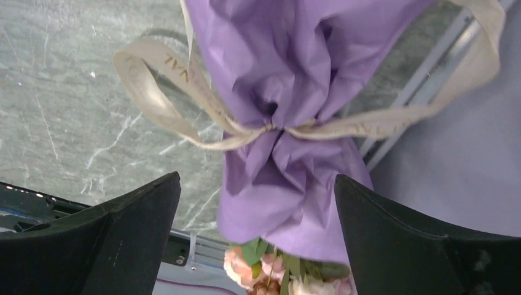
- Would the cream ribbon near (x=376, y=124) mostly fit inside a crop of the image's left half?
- No.
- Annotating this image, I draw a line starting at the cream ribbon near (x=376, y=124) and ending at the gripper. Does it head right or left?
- Left.
